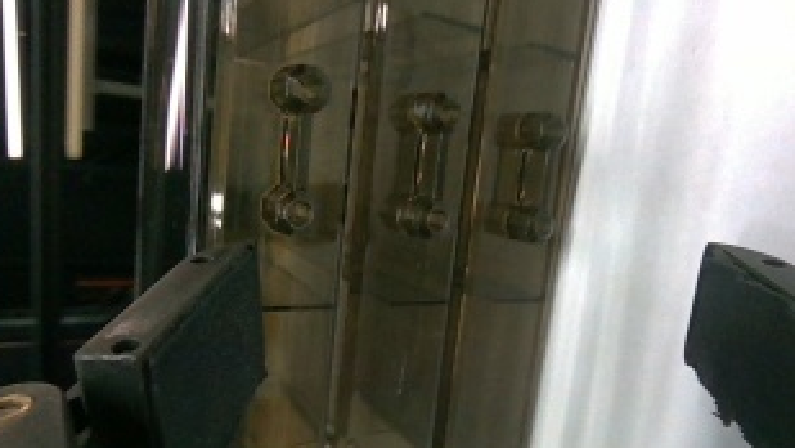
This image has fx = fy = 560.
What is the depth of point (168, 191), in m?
0.101
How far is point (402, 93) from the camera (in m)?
0.134
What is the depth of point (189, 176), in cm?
9.9
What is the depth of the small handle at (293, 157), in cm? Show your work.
True size ≈ 3.6 cm
Edges: (289, 233), (300, 66)
Size in pixels = √((300 - 289)² + (233 - 66)²) = 167 px
Depth = focal length × true size / size in pixels = 560 × 3.6 / 167 = 12.1 cm
